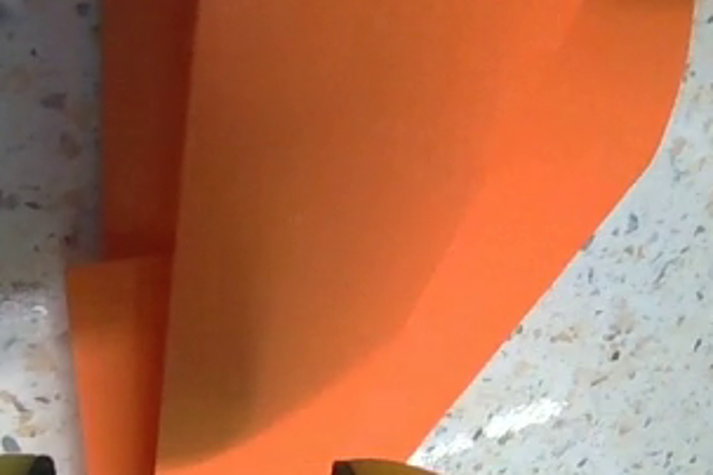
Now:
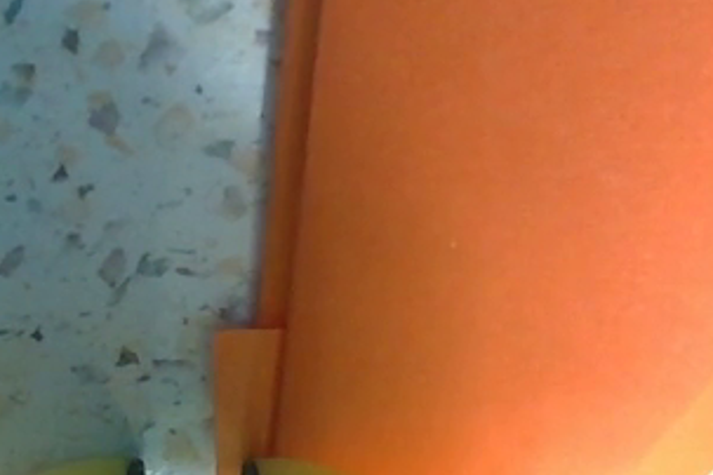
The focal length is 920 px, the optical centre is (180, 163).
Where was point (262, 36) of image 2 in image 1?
[82, 8]
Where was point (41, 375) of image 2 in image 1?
out of view
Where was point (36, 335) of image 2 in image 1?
out of view
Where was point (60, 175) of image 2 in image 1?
out of view
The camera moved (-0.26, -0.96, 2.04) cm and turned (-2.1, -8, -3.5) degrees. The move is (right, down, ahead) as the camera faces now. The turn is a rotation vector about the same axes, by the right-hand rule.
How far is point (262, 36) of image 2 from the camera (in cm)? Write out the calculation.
Match in image 1: (82, 8)
Lens distortion: small
Corrected for the turn = (82, 8) rotated by (2.1, 8, 3.5) degrees = (221, -28)
Parallax in y = -28 − 36 = -64 px
Pixels from centre = -28 − 163 = -191 px
Depth = (focal length × move down − pixels from centre × move ahead) / parallax = (920 × (-0.96) − (-191) × 2.04) / (-64) = (-883.2 − (-389.64)) / (-64) = -493.56 / (-64) = 7.7 cm
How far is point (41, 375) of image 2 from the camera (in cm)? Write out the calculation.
Match in image 1: out of view, so can't triangulate
Depth by eye ≈ 8.4 cm
